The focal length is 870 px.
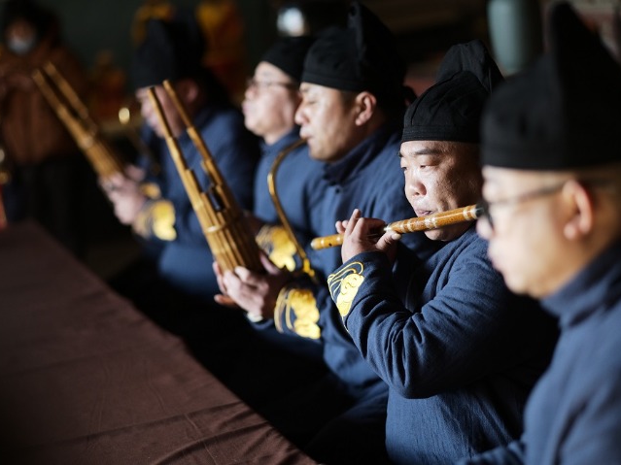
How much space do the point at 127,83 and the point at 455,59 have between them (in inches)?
188

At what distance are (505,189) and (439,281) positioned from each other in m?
0.58

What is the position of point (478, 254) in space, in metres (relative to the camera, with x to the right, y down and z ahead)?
(0.30, 0.04, 1.57)

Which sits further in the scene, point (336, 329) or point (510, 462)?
point (336, 329)

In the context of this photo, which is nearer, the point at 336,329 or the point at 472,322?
the point at 472,322

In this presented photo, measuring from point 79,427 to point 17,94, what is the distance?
344 cm

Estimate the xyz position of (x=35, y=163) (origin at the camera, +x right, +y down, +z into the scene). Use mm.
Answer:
(-1544, -387, 4894)

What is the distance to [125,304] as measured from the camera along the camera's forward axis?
2554mm

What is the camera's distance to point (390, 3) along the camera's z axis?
6.68 metres

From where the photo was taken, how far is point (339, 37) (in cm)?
230

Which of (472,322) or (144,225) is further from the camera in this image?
(144,225)

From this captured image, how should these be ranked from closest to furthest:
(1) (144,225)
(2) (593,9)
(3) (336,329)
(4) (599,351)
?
(4) (599,351) → (3) (336,329) → (1) (144,225) → (2) (593,9)

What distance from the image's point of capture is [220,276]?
2368mm

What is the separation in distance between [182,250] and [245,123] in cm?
54

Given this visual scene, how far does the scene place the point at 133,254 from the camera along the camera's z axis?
579 cm

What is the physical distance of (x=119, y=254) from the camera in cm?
582

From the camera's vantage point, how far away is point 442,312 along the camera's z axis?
1528mm

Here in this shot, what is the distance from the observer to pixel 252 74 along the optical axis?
262 inches

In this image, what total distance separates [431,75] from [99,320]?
3062 millimetres

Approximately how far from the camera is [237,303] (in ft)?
7.69

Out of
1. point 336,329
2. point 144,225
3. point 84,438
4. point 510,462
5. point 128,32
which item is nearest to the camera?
point 510,462

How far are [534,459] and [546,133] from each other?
1.44 feet

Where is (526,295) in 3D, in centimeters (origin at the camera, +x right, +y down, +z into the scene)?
(37, 11, 151)
